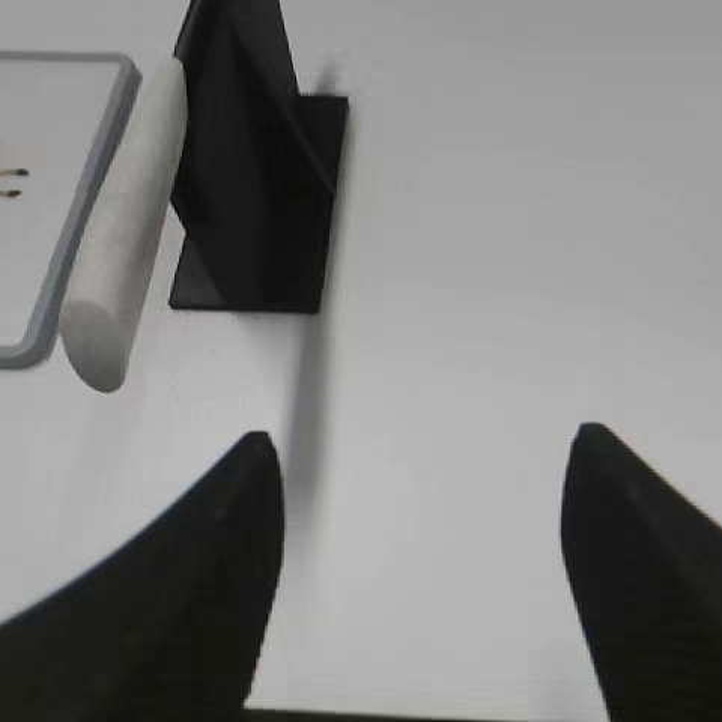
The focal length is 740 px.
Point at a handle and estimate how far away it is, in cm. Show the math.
Location: (125, 241)
Edges: (92, 212), (161, 230)
Size in the image = sqrt((161 - 92)**2 + (230 - 212)**2) = 71 px
Real size ~ 2.2 cm
Depth = focal length * real size / size in the image = 740 * 2.2 / 71 = 22.9 cm
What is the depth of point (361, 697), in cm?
30.3
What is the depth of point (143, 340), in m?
0.38
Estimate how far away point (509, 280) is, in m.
0.40
